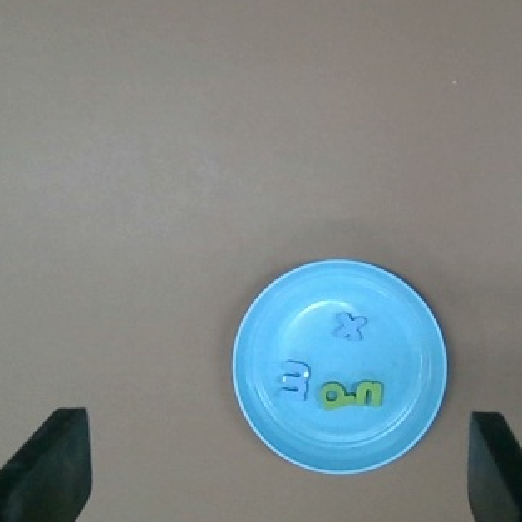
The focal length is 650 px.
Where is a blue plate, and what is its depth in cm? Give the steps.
Pixel: (338, 354)
Edges: (233, 367), (446, 367)
Size in the image = 446 - 233 = 213 px
True size ≈ 20.0 cm
Distance from the camera = focal length · true size / size in the image = 650 · 20.0 / 213 = 61.0 cm
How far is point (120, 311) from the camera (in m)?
0.639
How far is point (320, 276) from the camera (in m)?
0.619
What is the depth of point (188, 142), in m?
0.643
